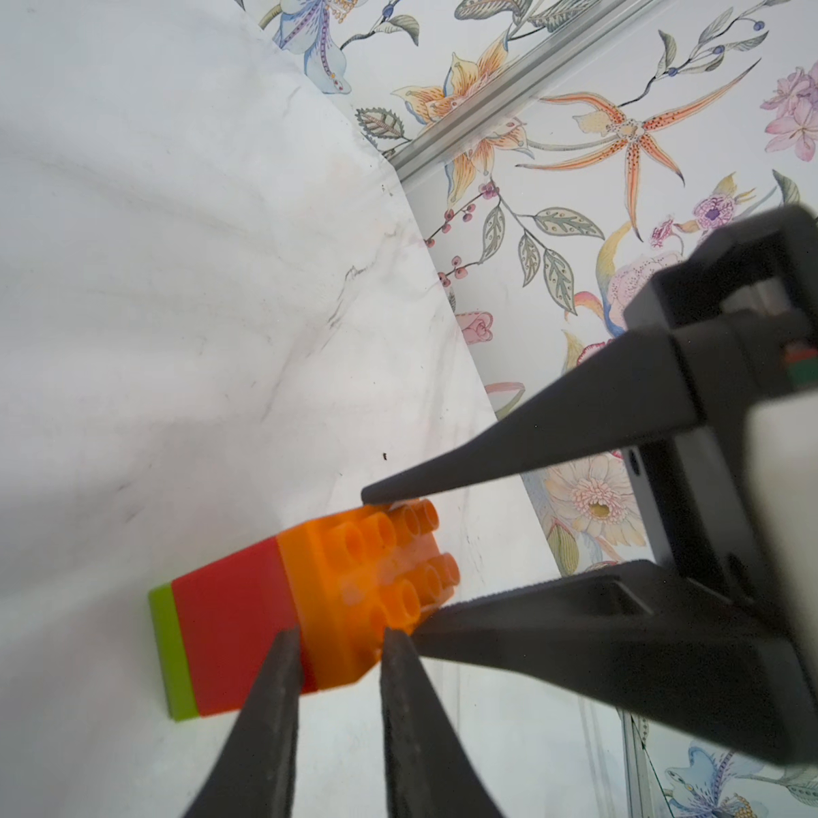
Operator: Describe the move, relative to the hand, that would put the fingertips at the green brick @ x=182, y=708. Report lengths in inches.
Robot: left by 1.6 in / down by 1.1 in / forward by 0.3 in
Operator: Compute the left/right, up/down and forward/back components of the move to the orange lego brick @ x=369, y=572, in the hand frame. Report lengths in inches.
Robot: right by 0.2 in / up by 0.4 in / forward by 0.4 in
